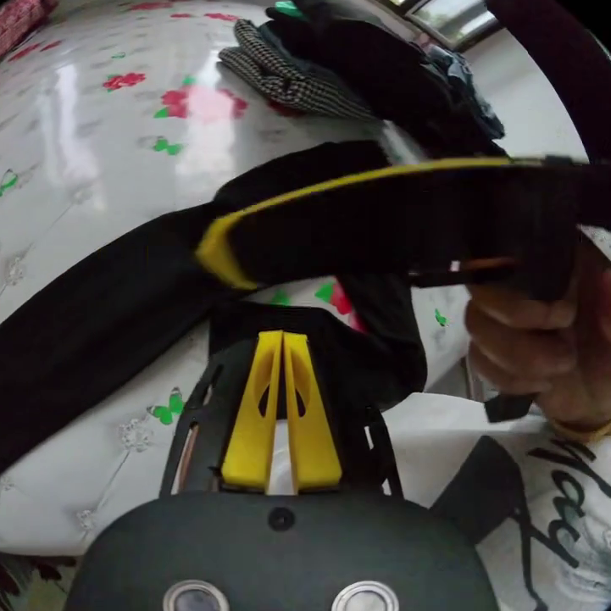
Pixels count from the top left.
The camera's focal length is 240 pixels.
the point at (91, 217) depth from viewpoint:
191 millimetres
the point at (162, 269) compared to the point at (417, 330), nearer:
The point at (162, 269)
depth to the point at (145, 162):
233 millimetres
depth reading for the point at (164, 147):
249 millimetres
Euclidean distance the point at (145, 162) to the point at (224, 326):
240 millimetres
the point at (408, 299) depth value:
360 millimetres
